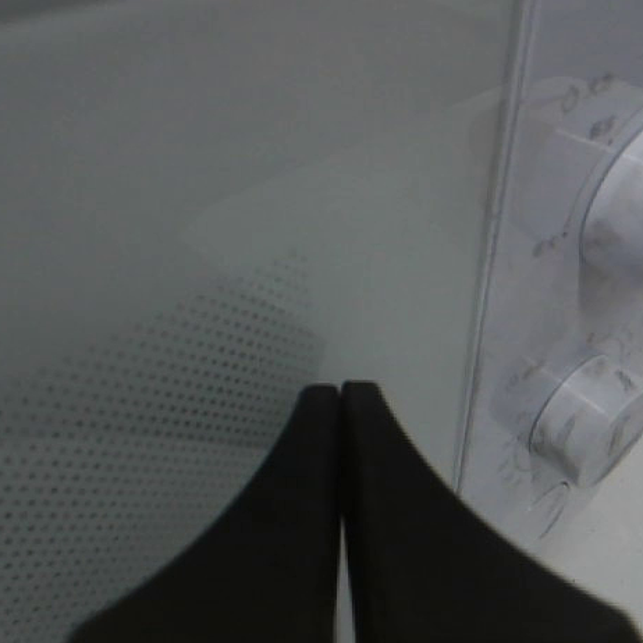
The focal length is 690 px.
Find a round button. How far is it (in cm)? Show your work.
Pixel: (599, 412)
Endpoints: (555, 467), (630, 373)
Size in pixels = √((630 − 555)² + (467 − 373)²) = 120 px
Real size ≈ 3.2 cm
Distance from the camera = focal length × real size / size in pixels = 690 × 3.2 / 120 = 18.4 cm
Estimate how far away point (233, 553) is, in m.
0.07
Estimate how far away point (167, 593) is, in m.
0.06
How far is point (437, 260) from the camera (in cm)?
12.7
